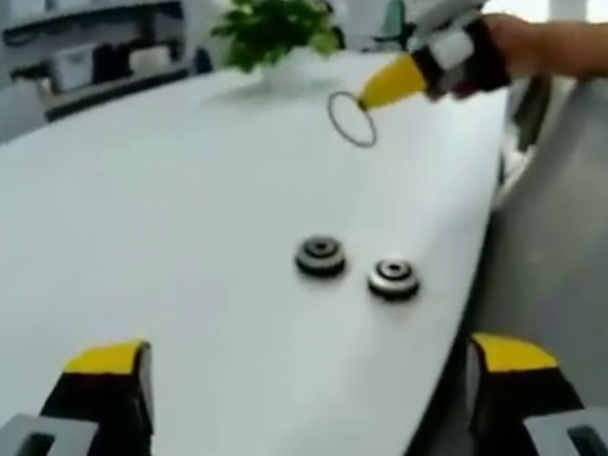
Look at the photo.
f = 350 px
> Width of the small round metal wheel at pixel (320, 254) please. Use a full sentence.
A gripper closing on the small round metal wheel at pixel (320, 254) needs an opening of about 4.1 cm.
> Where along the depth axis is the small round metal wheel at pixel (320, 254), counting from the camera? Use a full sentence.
In this image, the depth of the small round metal wheel at pixel (320, 254) is roughly 28.6 cm.
